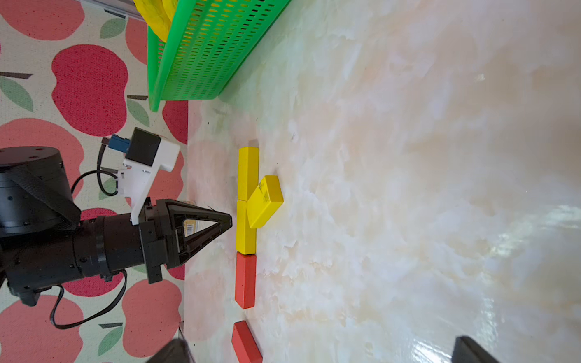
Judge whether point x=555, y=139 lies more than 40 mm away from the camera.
Yes.
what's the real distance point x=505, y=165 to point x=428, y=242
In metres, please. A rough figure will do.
0.05 m or so.
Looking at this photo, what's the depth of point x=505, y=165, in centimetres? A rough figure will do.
Close to 11 cm.
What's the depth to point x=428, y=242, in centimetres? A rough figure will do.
Roughly 14 cm from the viewpoint.
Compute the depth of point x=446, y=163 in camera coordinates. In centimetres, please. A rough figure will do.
Estimated at 14 cm.
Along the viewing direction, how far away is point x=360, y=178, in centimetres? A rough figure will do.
It's roughly 19 cm from the lens.
